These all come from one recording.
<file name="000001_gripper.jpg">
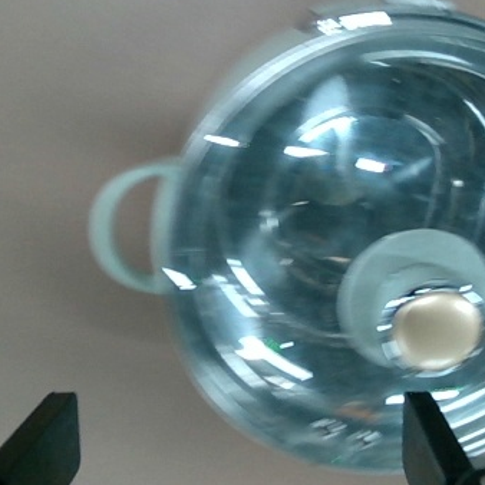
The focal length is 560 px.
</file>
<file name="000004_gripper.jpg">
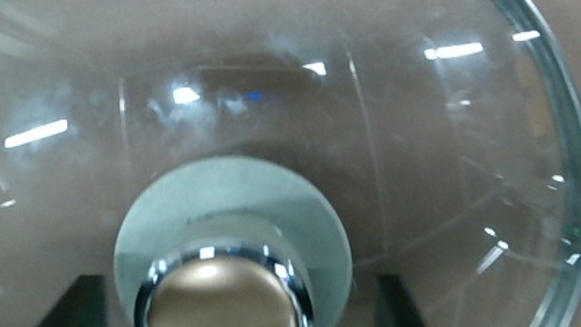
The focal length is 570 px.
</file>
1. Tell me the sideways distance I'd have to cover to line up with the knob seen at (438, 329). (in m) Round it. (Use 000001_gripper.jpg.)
right by 0.08
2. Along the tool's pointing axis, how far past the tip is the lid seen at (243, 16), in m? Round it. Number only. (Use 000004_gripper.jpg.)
0.03
